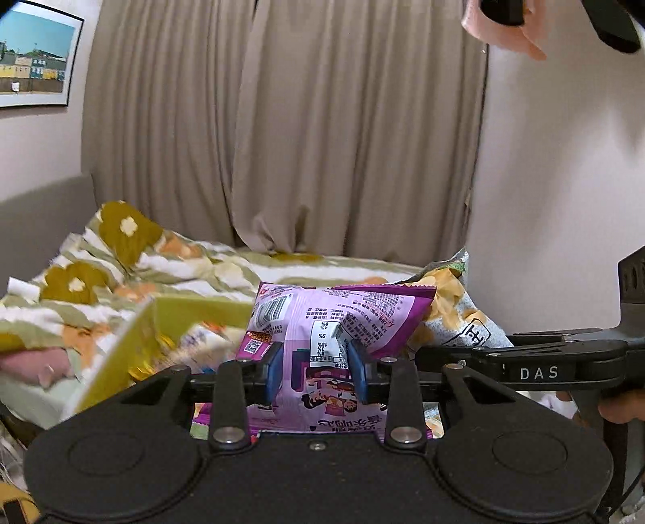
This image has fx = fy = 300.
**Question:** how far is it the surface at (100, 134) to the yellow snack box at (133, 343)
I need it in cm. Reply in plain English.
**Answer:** Approximately 147.0 cm.

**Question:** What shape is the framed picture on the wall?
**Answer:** It looks rectangular, though it's partly cut off by the edge of the photo.

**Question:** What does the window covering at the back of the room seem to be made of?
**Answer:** Fabric

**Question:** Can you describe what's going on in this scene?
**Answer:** A black gripper is in the foreground, with a shiny snack-style packet between its jaws, and other packets and a box are close by. Behind it is a bed with patterned bedding in front of closed curtains. Part of another black device and someone's fingers show at the right edge.

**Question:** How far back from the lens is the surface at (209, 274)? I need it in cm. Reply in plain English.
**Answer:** Looks like 111.3 cm.

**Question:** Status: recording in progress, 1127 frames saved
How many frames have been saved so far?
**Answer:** 1127 frames

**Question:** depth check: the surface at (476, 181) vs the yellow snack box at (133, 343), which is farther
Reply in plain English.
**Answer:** The more distant is the surface at (476, 181).

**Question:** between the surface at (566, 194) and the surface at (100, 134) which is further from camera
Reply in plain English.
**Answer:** The surface at (100, 134) lies farther out.

